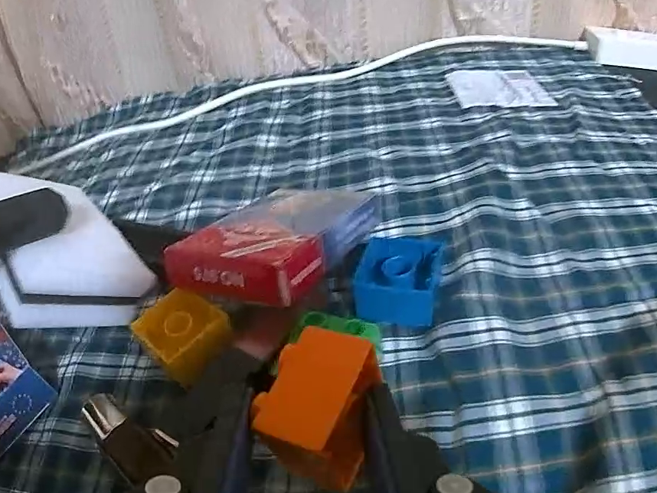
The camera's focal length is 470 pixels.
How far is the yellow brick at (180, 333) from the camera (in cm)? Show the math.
Actual span ≈ 3.4 cm
Opposite edges: (154, 360), (212, 302)
Apparent span = sqrt((212 - 154)^2 + (360 - 302)^2) = 82 px
Depth = focal length * actual span / apparent span = 470 * 3.4 / 82 = 19.5 cm
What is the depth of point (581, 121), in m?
0.281
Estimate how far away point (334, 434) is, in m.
0.102
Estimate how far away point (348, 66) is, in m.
0.423
